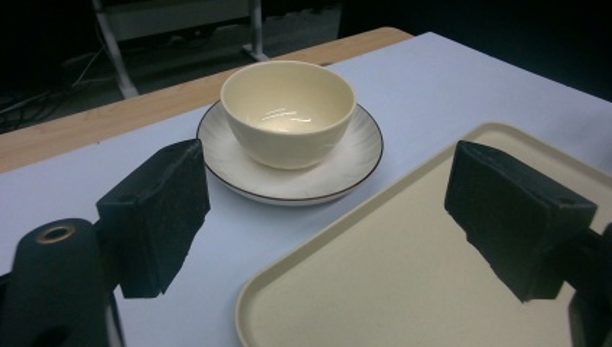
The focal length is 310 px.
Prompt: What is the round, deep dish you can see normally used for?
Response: It is a bowl, normally used for holding food such as soup, rice or cereal.

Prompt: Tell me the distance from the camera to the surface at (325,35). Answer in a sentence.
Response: The scene depth at the surface at (325,35) is 83.8 inches.

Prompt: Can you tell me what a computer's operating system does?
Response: An operating system manages a computer's hardware and lets other programs run on it.

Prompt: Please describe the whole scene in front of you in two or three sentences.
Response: A cream bowl sits on a white plate with a dark rim, on a table with a white surface and a wooden edge. A beige tray lies nearby, and the two dark jaws of my gripper are visible on either side of the view. The background is dim, with some pale table or stand legs and cables on the floor.

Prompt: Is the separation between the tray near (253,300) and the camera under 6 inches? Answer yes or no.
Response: No

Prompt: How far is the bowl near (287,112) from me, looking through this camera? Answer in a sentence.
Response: In this image, the depth of the bowl near (287,112) is roughly 13.7 inches.

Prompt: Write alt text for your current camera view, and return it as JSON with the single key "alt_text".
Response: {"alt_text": "A cream bowl on a dark-rimmed white plate beside a beige tray on a white tabletop, seen between two dark gripper jaws."}

